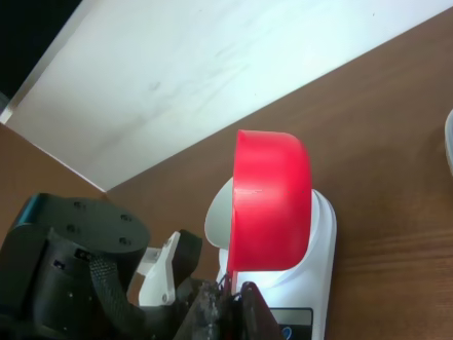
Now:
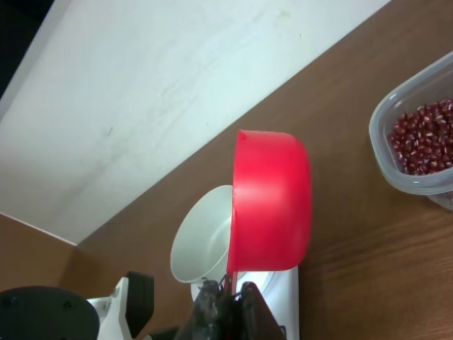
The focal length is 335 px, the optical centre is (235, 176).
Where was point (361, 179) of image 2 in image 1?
[416, 177]
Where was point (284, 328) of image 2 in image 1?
[312, 310]
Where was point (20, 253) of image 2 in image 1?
[52, 189]
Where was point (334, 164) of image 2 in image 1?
[388, 157]
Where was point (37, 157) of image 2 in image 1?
[82, 100]
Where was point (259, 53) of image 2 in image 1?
[324, 28]
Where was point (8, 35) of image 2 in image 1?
out of view
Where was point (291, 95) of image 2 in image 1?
[349, 77]
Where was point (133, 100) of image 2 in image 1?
[184, 57]
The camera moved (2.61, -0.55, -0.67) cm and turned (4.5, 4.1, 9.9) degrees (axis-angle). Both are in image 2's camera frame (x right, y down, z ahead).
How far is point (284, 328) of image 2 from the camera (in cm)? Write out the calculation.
In image 1: (312, 310)
Lens distortion: small
Without the rotation = (312, 310) rotated by (-4.5, -4.1, -9.9) degrees = (314, 325)
Shift in x = 314 - 284 = 30 px
Pixels from centre = 314 - 235 = 79 px
Depth = (focal length × move right - pixels from centre × move ahead) / shift = (335 × 2.61 - 79 × (-0.67)) / 30 = (874.35 - (-52.93)) / 30 = 927.28 / 30 = 30.9 cm
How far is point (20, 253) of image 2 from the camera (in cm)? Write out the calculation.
In image 1: (52, 189)
Lens distortion: small
Without the rotation = (52, 189) rotated by (-4.5, -4.1, -9.9) degrees = (25, 252)
Shift in x = 25 - 20 = 5 px, too small to triangulate
Depth ≈ 98.9 cm
